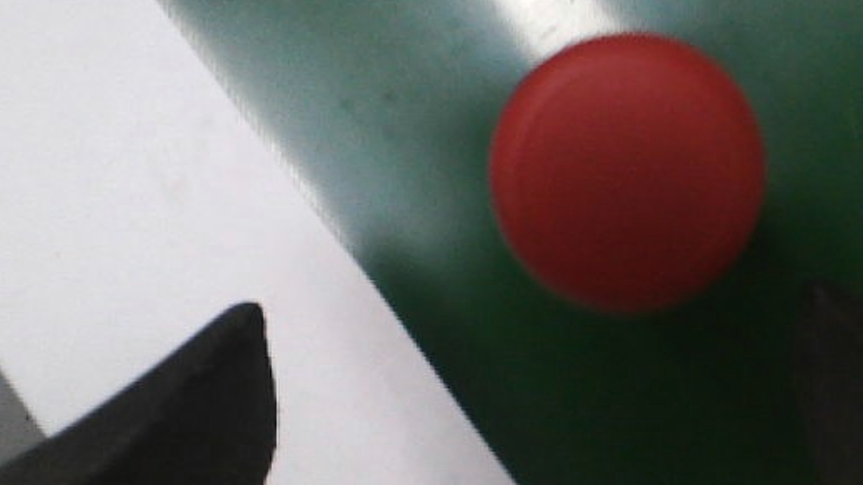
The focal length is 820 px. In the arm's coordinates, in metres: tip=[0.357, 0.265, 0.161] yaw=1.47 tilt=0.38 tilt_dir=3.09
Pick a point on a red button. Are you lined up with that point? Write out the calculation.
Red button: pixel (627, 160)
Spot straight below the gripper: (550, 276)
Offset right in the image: about 0.012 m
Offset up in the image: about 0.027 m
Image right, in the arm's axes = (cos(yaw), sin(yaw)) = (cos(1.47), sin(1.47)) = (0.101, 0.995)
Image up, in the arm's axes = (-sin(yaw), cos(yaw)) = (-0.995, 0.101)
Move = offset right * image right + offset up * image up = 0.012 * (0.101, 0.995) + 0.027 * (-0.995, 0.101) = (-0.026, 0.015) m
Target = tip + move = (0.357, 0.265) + (-0.026, 0.015) = (0.331, 0.280) m
Length of the move = sqrt((-0.026)^2 + 0.015^2) = 0.030 m
Lined up (within 0.02 m)? 0.030 >= 0.02, so no
